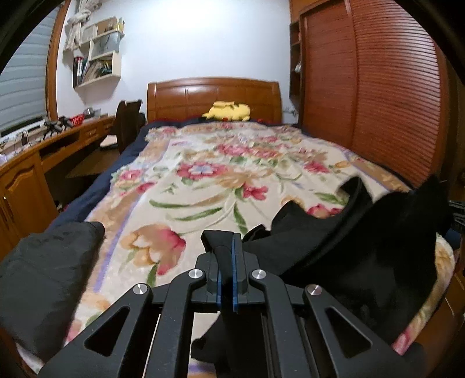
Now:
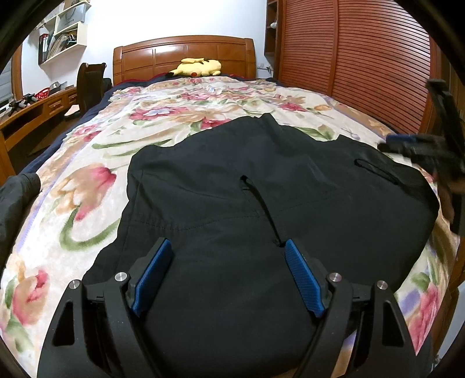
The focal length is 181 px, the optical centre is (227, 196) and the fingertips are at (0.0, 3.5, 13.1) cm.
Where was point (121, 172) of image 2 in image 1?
[189, 239]
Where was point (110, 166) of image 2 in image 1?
[177, 230]
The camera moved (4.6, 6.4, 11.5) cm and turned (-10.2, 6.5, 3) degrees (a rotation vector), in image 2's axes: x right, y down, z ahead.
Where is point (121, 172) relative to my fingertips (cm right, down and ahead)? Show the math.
In image 1: (189, 239)
Lens distortion: too large to triangulate
Depth ≈ 23.9 cm
Right of the camera ≈ -16.2 cm
Down from the camera ≈ -3.6 cm
Offset = (right, down, depth) - fingertips = (-16.2, -3.6, 23.9) - (0.0, 3.5, 13.1) = (-16.2, -7.1, 10.8) cm
Between the fingers? no
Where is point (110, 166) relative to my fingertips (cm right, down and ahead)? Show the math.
In image 1: (177, 230)
Lens distortion: too large to triangulate
Depth ≈ 25.2 cm
Right of the camera ≈ -19.4 cm
Down from the camera ≈ -4.9 cm
Offset = (right, down, depth) - fingertips = (-19.4, -4.9, 25.2) - (0.0, 3.5, 13.1) = (-19.4, -8.4, 12.1) cm
Between the fingers? no
